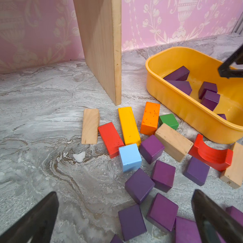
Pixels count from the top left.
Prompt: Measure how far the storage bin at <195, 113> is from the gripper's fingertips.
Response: 207 mm.

